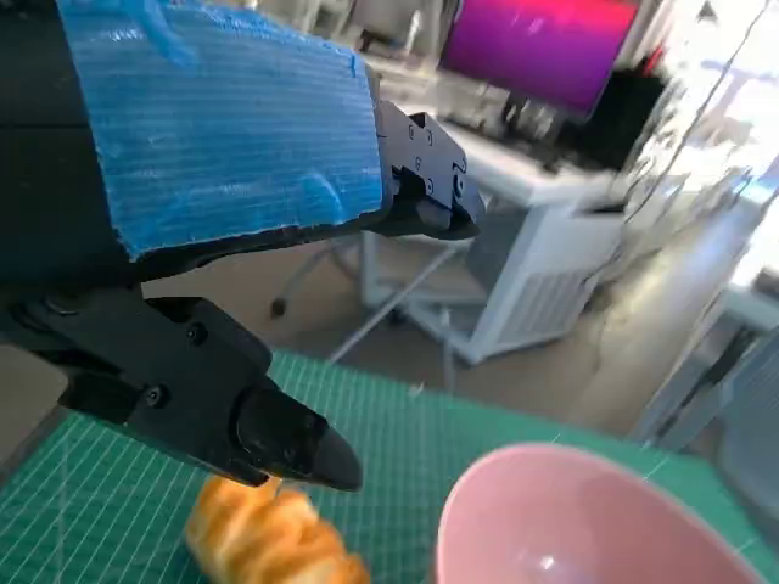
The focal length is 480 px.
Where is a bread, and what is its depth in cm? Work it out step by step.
Pixel: (274, 542)
Opposite edges: (185, 529), (335, 529)
Apparent size = 335 - 185 = 150 px
Real size ≈ 8.3 cm
Distance = focal length × real size / apparent size = 480 × 8.3 / 150 = 26.6 cm
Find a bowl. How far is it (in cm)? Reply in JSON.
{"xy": [584, 522], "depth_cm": 30.6}
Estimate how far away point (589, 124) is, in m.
1.532
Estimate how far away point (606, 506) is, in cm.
30.5
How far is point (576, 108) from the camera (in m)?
1.445
